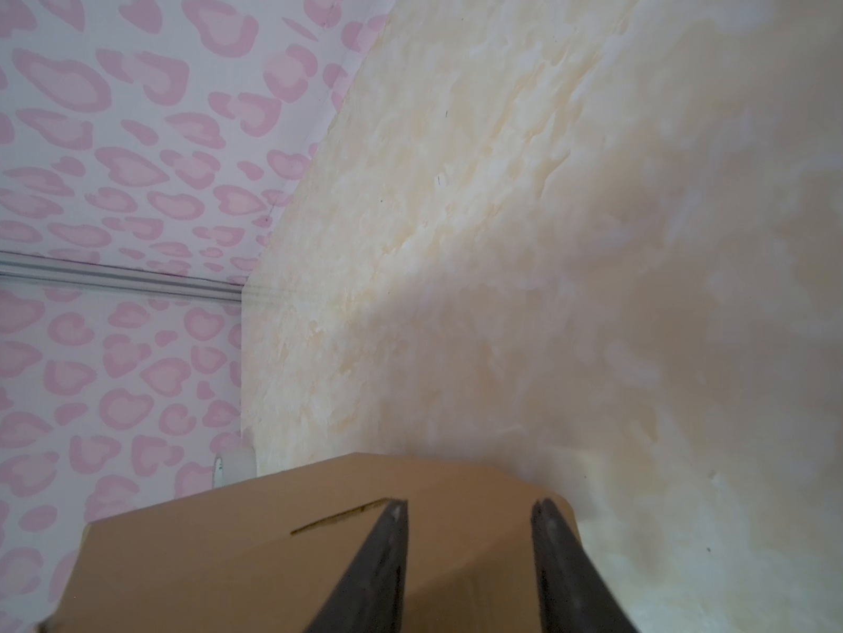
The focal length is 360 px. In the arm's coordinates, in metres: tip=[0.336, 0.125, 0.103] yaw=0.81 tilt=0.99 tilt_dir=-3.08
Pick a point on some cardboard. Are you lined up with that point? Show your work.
Cardboard: at (229, 559)
Going straight down, the gripper lands at: (622, 459)
Error right in the image ≈ -0.103 m
Error up in the image ≈ -0.033 m
Image right, in the arm's axes = (cos(yaw), sin(yaw)) = (cos(0.81), sin(0.81)) = (0.689, 0.724)
Image up, in the arm's axes = (-sin(yaw), cos(yaw)) = (-0.724, 0.689)
Move = error right × image right + error up × image up = -0.103 × (0.689, 0.724) + (-0.033) × (-0.724, 0.689) = (-0.047, -0.097) m
Target = tip + move = (0.336, 0.125) + (-0.047, -0.097) = (0.289, 0.028) m
Length of the move = √((-0.047)² + (-0.097)²) = 0.108 m
Lined up (within 0.02 m)? 0.108 ≥ 0.02, so no
